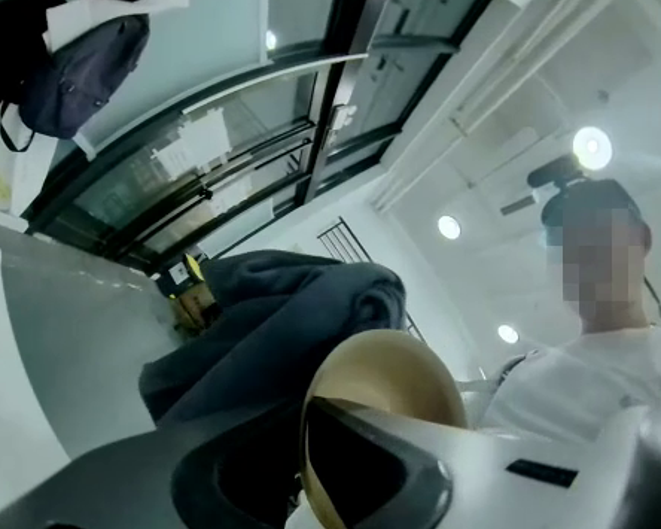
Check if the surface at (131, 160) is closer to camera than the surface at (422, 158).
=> yep
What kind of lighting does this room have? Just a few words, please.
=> Bright round ceiling lights
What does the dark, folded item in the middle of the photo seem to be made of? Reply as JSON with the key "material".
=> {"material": "fabric"}
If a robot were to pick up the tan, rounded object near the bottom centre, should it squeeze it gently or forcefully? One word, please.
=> Gently
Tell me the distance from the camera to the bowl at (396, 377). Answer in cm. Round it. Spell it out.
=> fourteen centimetres
